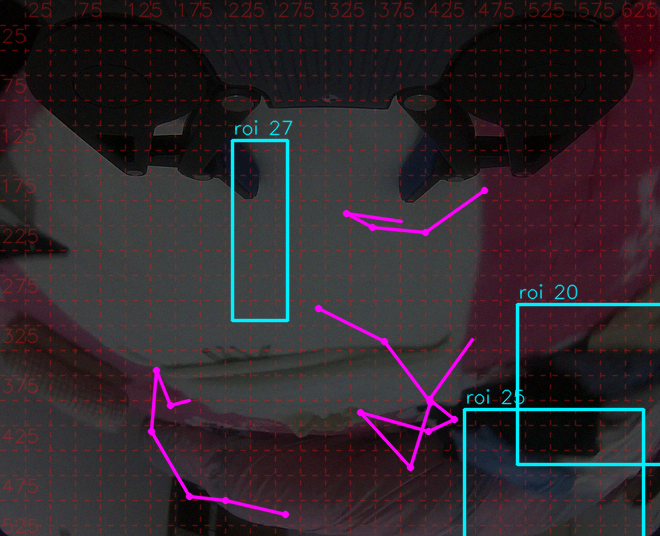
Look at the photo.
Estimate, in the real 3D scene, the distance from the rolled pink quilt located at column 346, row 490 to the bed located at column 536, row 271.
58.0 cm

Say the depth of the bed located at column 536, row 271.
20.8 cm

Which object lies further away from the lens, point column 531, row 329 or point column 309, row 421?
point column 309, row 421

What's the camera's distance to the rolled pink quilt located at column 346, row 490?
52.2 cm

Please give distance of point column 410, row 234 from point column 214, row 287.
14.7 cm

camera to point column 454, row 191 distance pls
14.5 cm

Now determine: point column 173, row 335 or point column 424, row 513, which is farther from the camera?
point column 424, row 513

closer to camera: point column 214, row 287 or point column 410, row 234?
point column 410, row 234

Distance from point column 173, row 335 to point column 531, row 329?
39.3 cm

